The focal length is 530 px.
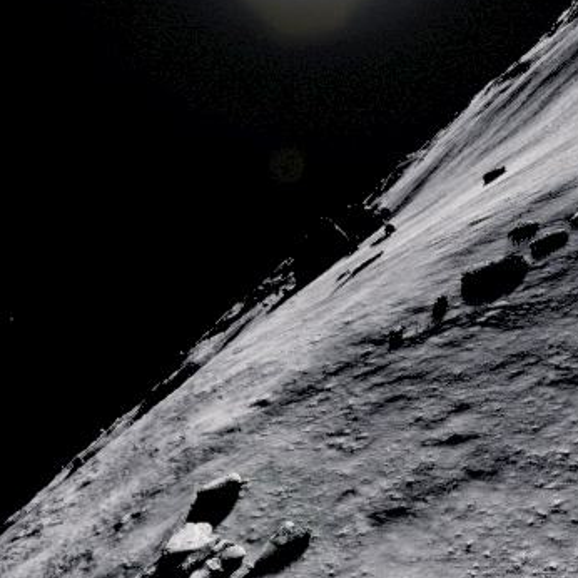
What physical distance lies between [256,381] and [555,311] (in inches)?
508

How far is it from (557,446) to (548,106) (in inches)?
2761

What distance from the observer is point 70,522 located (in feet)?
73.0

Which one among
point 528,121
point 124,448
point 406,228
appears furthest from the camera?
point 528,121

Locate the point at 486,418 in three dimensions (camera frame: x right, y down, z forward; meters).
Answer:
(3.78, 2.43, 10.55)

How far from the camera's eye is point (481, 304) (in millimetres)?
15469

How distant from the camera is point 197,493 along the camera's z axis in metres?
13.7

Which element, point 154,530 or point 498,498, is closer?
point 498,498

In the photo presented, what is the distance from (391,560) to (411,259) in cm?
1733

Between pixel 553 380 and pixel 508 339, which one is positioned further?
pixel 508 339

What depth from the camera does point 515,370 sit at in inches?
453

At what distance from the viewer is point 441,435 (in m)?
10.9

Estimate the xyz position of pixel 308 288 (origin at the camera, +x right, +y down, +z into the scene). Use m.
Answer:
(2.02, -0.27, 58.27)

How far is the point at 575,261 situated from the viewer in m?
14.4

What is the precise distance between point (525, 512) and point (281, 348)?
1816 cm

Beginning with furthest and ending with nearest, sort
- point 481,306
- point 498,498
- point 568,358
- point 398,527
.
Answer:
point 481,306, point 568,358, point 398,527, point 498,498

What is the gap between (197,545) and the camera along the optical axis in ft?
36.0

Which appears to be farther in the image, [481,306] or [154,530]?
[481,306]

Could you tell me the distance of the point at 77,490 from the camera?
2713 centimetres

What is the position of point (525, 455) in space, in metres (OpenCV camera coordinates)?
(3.86, 2.69, 9.10)

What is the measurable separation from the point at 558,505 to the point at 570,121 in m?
44.6

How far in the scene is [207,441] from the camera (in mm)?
18693

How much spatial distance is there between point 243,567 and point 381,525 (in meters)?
2.74
